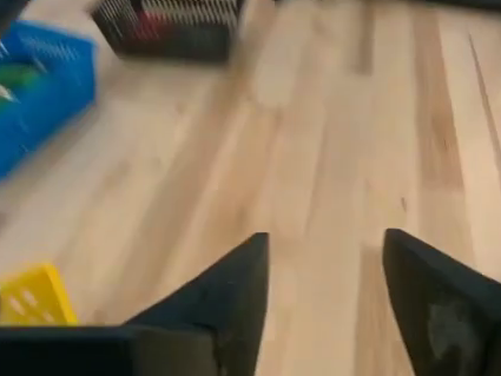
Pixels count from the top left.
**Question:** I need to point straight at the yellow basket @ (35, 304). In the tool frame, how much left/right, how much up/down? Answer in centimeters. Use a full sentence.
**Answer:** The sideways and vertical offset from the gripper's axis to the yellow basket @ (35, 304) is 15.1 cm left and 7.8 cm down.

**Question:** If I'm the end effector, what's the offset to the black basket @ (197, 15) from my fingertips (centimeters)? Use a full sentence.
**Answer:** Your fingertips get to the black basket @ (197, 15) if you move the hand 13.4 cm left, 8.5 cm up and 41.6 cm forward.

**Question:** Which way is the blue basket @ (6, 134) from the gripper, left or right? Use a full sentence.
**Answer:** To bring the tool in line with the blue basket @ (6, 134), nudge it left.

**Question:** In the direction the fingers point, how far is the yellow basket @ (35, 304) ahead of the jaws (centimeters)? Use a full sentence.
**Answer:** The axial distance from the jaws to the yellow basket @ (35, 304) is 7.2 cm.

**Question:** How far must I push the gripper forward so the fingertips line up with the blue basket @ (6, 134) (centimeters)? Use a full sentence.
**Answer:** Measured along the approach axis, the fingertips are short of the blue basket @ (6, 134) by 18.8 cm.

